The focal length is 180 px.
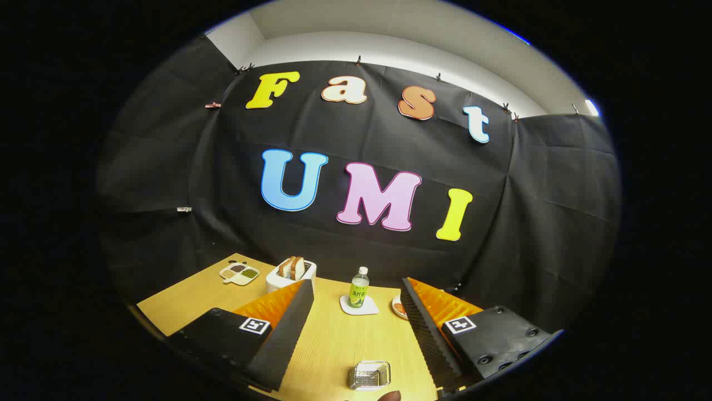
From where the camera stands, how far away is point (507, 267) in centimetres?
71.0

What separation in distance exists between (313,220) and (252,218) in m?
0.355

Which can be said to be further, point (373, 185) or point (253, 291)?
point (373, 185)

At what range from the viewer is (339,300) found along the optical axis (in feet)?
2.121

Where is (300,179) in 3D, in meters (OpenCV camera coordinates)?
(-0.287, -0.158, 0.831)

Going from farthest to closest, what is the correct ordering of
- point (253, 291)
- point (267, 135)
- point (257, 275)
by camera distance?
1. point (267, 135)
2. point (257, 275)
3. point (253, 291)

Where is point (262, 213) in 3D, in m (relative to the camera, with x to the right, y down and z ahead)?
(-0.511, 0.031, 0.858)

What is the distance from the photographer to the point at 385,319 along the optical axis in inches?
21.49

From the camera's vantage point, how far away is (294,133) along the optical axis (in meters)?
0.798

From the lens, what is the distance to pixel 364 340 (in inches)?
16.77

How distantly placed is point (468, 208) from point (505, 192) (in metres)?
0.291

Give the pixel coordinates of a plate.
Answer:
[398,307]

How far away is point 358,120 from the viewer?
789 millimetres

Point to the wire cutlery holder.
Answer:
[369, 375]

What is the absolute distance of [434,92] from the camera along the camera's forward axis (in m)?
0.761

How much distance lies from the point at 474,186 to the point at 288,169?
95.4cm

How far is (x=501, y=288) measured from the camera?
2.277ft

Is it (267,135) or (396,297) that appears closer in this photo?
(396,297)

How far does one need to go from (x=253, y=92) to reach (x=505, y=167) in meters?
1.614

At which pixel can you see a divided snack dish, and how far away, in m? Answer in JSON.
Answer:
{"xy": [239, 273], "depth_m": 0.668}

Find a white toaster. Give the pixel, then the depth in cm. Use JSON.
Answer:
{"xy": [277, 282], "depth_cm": 48.2}

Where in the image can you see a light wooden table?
(334, 346)

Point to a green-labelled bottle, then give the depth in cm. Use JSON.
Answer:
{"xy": [359, 288], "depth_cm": 57.8}
